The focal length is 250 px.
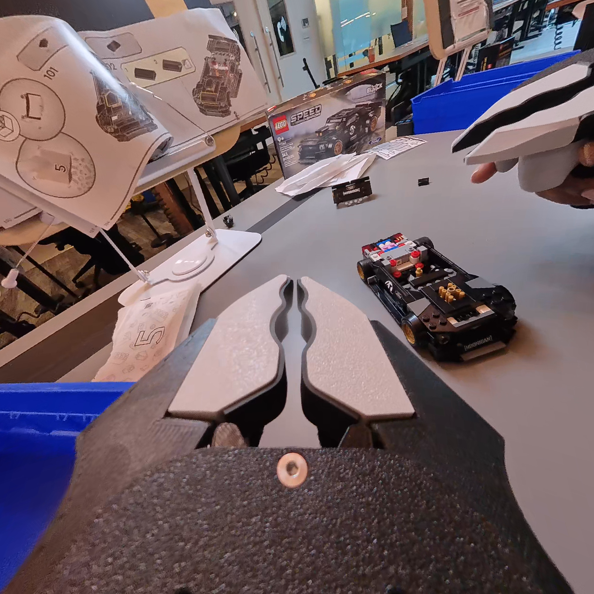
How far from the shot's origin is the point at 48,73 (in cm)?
21.9

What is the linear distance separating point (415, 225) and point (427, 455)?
33.5 centimetres

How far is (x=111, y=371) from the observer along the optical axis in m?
0.28

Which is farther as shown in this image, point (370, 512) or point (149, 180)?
point (149, 180)

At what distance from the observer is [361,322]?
0.307ft

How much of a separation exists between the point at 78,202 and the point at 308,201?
366 millimetres

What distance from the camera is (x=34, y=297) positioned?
4.769ft

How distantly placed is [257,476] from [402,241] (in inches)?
11.15

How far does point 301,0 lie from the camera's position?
4.58 metres

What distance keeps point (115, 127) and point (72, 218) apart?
0.10 m

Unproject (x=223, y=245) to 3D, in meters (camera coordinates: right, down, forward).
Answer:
(-0.132, -0.094, 0.452)

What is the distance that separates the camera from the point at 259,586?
0.04m

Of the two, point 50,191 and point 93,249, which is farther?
point 93,249

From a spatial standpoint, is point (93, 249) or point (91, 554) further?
point (93, 249)

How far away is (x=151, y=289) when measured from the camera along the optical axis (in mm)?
404

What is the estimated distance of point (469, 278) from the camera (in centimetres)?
20.7

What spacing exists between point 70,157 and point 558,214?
1.623 feet

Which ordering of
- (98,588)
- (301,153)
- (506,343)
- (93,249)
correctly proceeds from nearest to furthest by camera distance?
1. (98,588)
2. (506,343)
3. (301,153)
4. (93,249)

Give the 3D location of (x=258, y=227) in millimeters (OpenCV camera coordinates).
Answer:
(-73, -133, 479)

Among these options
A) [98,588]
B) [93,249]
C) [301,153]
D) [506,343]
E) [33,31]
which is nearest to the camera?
[98,588]

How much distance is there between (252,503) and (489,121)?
26.4cm

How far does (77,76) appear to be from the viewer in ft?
0.74

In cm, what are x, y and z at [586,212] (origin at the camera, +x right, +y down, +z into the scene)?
(30.5, -8.9, 26.3)
